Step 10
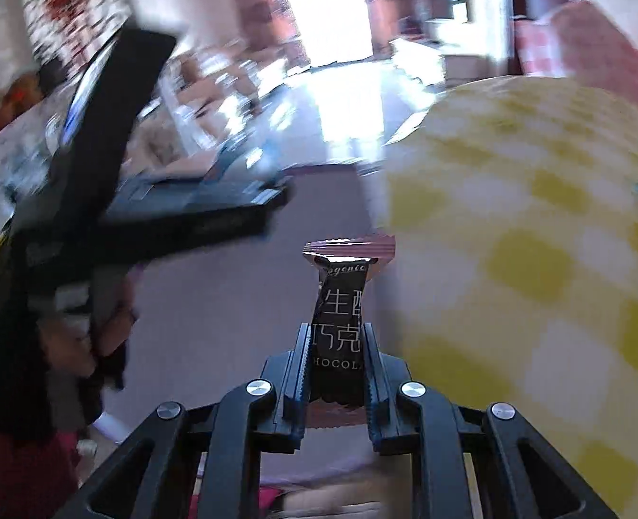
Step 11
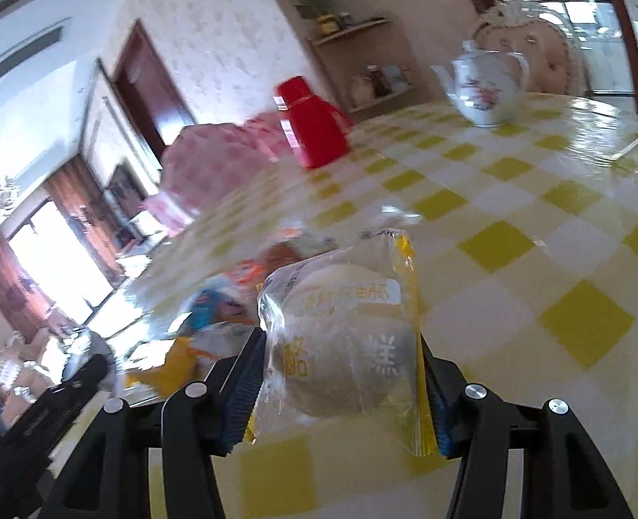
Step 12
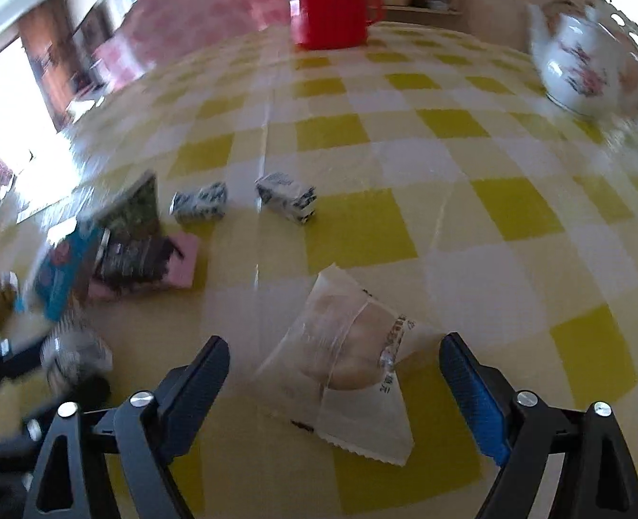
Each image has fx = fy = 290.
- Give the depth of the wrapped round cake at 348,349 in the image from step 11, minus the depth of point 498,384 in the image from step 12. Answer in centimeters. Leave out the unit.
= 2.2
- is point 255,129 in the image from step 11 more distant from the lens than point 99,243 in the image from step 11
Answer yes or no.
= no
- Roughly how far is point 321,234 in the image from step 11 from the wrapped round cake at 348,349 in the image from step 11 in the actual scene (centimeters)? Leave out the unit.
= 30.6
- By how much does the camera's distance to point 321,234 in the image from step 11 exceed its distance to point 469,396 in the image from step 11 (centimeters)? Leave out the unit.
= 32.5
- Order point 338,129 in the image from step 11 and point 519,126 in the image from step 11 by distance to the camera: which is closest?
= point 519,126 in the image from step 11
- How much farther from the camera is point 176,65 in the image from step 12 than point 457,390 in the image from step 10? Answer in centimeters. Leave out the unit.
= 41.3
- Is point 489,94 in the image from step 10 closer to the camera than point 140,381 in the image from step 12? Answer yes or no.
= no
